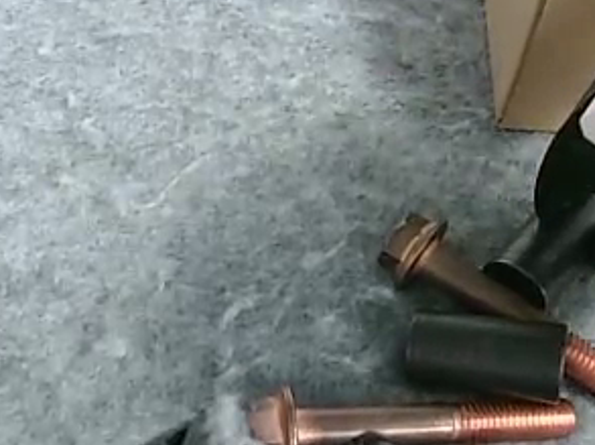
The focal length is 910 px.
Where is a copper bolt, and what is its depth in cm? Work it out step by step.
Position in the image: (299, 431)
Opposite edges: (250, 419), (562, 437)
Size in the image = √((562 - 250)² + (437 - 419)²) = 313 px
True size ≈ 7.0 cm
Depth = focal length × true size / size in the image = 910 × 7.0 / 313 = 20.4 cm
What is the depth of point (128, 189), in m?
0.244
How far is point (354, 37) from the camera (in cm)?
27.9
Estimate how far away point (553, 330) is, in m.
0.203
